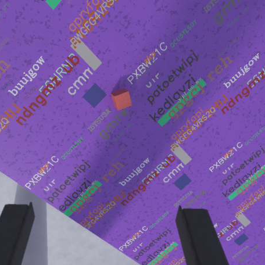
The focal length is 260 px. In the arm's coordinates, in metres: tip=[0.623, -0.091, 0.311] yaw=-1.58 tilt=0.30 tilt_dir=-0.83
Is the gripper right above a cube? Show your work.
Cube: at (121, 99)
Going straight down, the gripper lands at: (64, 97)
Gap right in the image: about 0.066 m
Gap up in the image: about 0.000 m
Image right, in the arm's axes = (cos(yaw), sin(yaw)) = (cos(-1.58), sin(-1.58)) = (-0.009, -1.000)
Image up, in the arm's axes = (-sin(yaw), cos(yaw)) = (1.000, -0.009)
Move = gap right * image right + gap up * image up = 0.066 * (-0.009, -1.000) + 0.000 * (1.000, -0.009) = (-0.001, -0.066) m
Target = tip + move = (0.623, -0.091) + (-0.001, -0.066) = (0.622, -0.157) m
Length of the move = sqrt((-0.001)^2 + (-0.066)^2) = 0.066 m
Lined up (within 0.02 m)? 0.066 >= 0.02, so no
